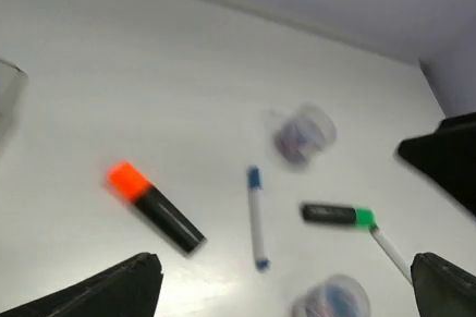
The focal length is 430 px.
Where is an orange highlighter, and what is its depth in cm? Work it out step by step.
Position in the image: (125, 178)
Edge pixels: (114, 168), (196, 245)
Span in pixels = sqrt((196 - 114)^2 + (245 - 168)^2) = 112 px
Real span: about 9.9 cm
Depth = focal length * real span / span in pixels = 430 * 9.9 / 112 = 38.0 cm
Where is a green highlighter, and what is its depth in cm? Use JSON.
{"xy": [324, 214], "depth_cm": 49.4}
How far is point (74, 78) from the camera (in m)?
0.40
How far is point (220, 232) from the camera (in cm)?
41.5
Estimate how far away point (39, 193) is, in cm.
33.6
